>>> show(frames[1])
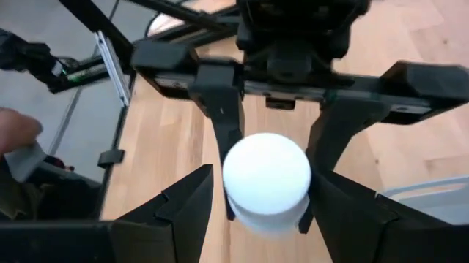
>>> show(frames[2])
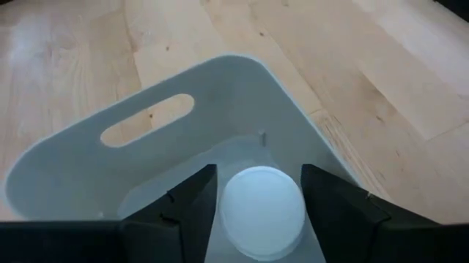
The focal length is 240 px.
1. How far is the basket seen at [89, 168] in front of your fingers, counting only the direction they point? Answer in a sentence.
It's 28 millimetres.
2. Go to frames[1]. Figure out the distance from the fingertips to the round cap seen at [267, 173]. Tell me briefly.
Roughly 23 millimetres.
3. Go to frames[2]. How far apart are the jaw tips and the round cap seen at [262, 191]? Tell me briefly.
Approximately 18 millimetres.
